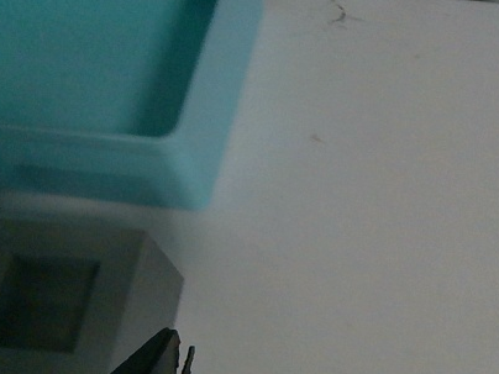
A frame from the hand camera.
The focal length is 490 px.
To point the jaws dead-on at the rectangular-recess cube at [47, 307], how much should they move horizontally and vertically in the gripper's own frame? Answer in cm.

left 16; down 11

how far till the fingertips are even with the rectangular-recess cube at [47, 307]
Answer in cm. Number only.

13

